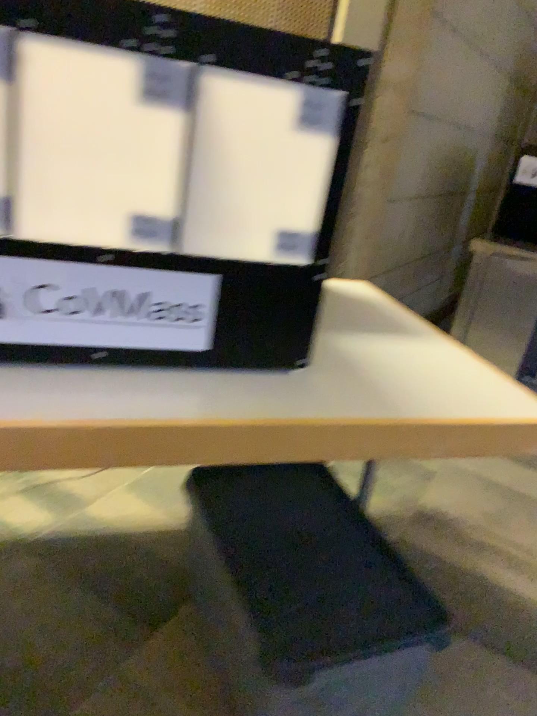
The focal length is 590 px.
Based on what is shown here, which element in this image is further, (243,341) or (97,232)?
(243,341)

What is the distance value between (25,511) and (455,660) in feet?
3.98

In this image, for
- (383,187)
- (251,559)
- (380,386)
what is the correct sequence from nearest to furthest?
(380,386), (251,559), (383,187)

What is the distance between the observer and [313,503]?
1399 mm

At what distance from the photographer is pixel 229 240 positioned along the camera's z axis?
926 mm

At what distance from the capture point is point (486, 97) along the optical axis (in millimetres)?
3932

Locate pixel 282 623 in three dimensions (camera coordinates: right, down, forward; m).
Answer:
(0.03, 0.49, 1.05)

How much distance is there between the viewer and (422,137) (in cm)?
295

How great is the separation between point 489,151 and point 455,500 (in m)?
3.29

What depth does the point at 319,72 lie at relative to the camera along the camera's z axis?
2.79ft

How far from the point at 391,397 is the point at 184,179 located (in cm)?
50

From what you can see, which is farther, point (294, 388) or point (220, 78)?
point (294, 388)

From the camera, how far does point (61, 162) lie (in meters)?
0.81

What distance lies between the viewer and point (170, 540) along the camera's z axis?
1684 mm

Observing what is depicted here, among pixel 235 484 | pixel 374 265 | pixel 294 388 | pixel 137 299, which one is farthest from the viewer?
pixel 374 265

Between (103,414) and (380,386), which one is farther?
(380,386)

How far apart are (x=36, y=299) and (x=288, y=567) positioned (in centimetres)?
71

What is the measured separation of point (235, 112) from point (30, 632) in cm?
119

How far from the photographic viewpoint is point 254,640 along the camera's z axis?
1018mm

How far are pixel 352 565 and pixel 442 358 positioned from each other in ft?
1.56

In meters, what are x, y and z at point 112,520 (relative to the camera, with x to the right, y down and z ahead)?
(-0.45, 0.49, 1.71)

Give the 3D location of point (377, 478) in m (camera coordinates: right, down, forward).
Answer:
(0.41, 0.47, 2.19)

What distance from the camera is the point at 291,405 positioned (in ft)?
3.06
